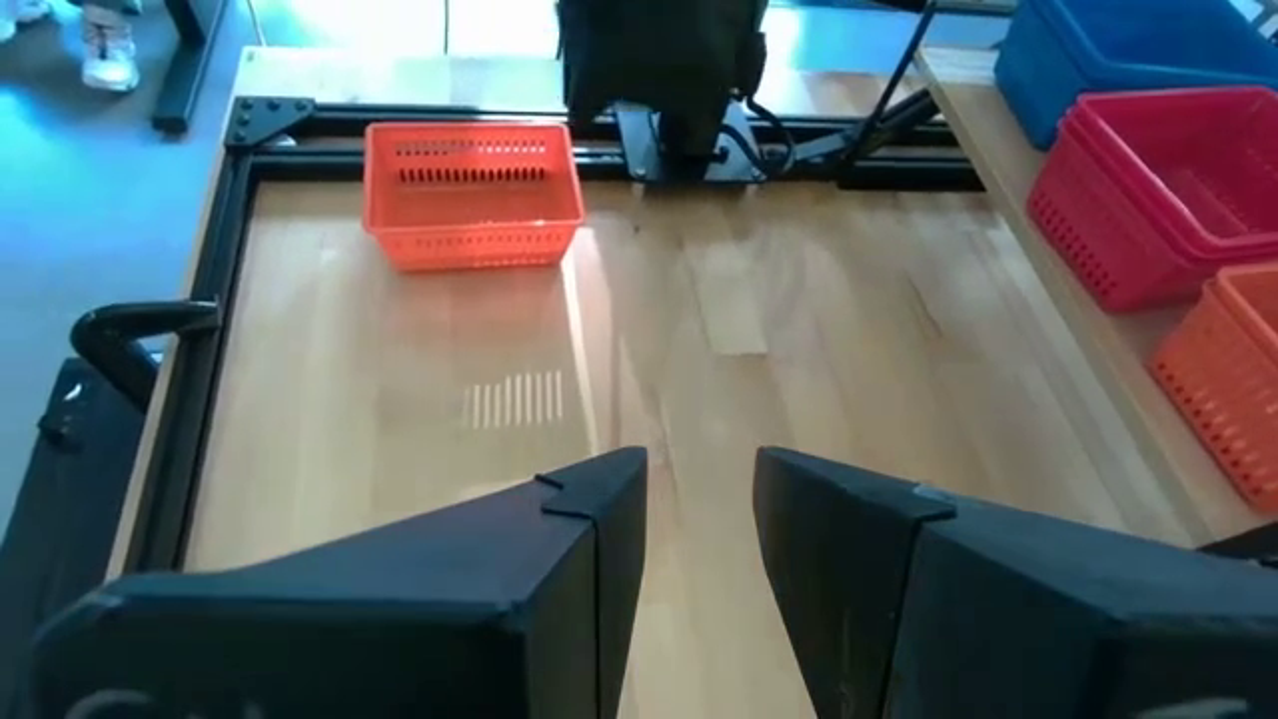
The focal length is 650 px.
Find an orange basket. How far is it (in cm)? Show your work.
Position in the image: (472, 188)
Edge pixels: (471, 124), (474, 266)
Span in pixels = √((474 - 471)² + (266 - 124)²) = 142 px
True span ≈ 11.7 cm
Distance = focal length × true span / span in pixels = 650 × 11.7 / 142 = 53.6 cm
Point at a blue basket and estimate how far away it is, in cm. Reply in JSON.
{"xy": [1085, 46], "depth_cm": 40.0}
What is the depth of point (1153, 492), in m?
0.495
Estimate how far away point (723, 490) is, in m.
0.448
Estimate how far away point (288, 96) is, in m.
0.556
